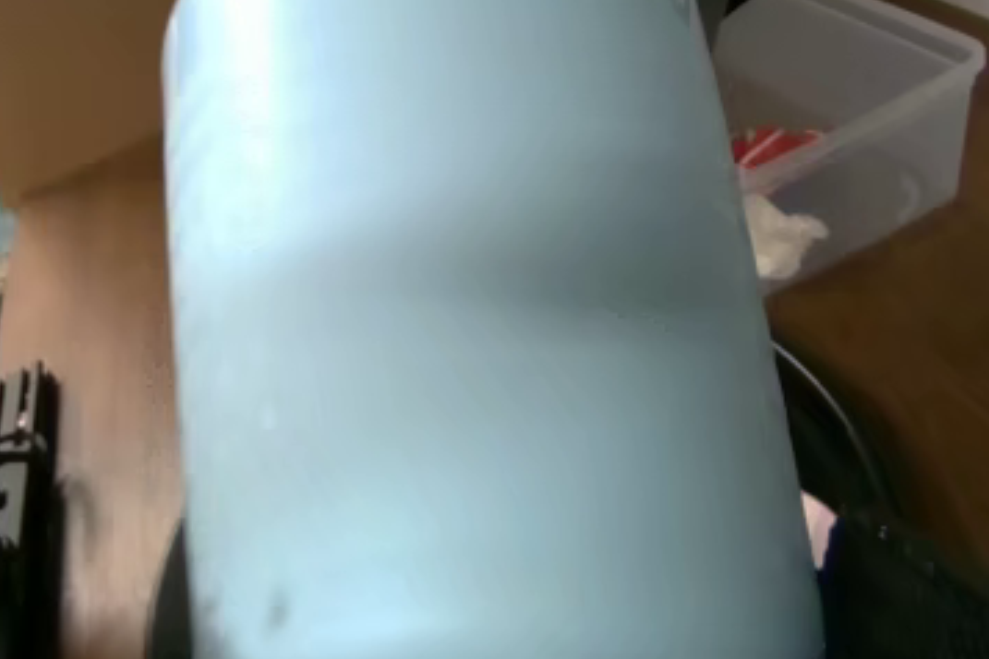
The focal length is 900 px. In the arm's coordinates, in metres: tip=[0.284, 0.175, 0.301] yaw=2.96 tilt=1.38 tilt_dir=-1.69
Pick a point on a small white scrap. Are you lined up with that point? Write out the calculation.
Small white scrap: at (785, 233)
Going straight down, the gripper lands at: (392, 547)
Offset right in the picture ≈ 0.134 m
Offset up in the picture ≈ 0.333 m
Picture right, in the arm's axes = (cos(yaw), sin(yaw)) = (cos(2.96), sin(2.96)) = (-0.984, 0.181)
Picture up, in the arm's axes = (-sin(yaw), cos(yaw)) = (-0.181, -0.984)
Move = offset right × picture right + offset up × picture up = 0.134 × (-0.984, 0.181) + 0.333 × (-0.181, -0.984) = (-0.192, -0.303) m
New position = tip + move = (0.284, 0.175) + (-0.192, -0.303) = (0.092, -0.128) m
Length of the move = √((-0.192)² + (-0.303)²) = 0.359 m
Lined up (within 0.02 m)? 0.359 ≥ 0.02, so no
